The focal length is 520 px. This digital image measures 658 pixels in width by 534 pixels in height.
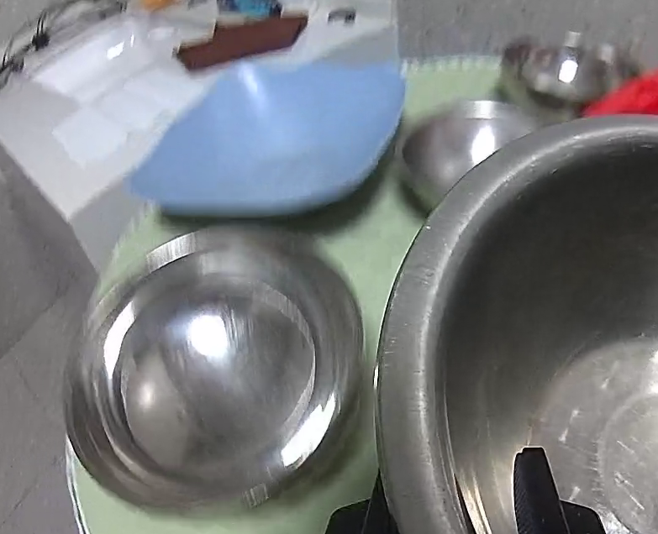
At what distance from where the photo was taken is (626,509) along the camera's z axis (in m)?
0.14

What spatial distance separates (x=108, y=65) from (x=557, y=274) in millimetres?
1269

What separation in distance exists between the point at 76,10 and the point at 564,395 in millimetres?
1467

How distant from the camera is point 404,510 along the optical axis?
0.09m

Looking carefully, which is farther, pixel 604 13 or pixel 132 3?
pixel 132 3

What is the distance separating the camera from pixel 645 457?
0.15 metres

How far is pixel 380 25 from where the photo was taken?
2.414 ft

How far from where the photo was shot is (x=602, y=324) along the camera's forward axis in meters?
0.17

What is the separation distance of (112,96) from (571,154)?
3.351ft

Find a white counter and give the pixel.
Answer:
[123,73]

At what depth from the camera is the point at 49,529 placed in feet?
3.64

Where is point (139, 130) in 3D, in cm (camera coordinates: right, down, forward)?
(-33.4, -23.4, 82.9)

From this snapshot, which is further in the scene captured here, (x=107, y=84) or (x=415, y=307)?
(x=107, y=84)

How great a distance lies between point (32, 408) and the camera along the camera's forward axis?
4.479ft

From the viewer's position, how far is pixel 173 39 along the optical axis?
1143 millimetres

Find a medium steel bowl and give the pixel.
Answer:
(216, 375)

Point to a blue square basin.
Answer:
(283, 140)

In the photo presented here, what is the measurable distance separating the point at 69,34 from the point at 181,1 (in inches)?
12.55

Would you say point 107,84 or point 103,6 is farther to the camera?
point 103,6

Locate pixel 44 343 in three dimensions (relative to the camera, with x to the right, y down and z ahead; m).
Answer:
(-0.938, 0.211, 1.487)
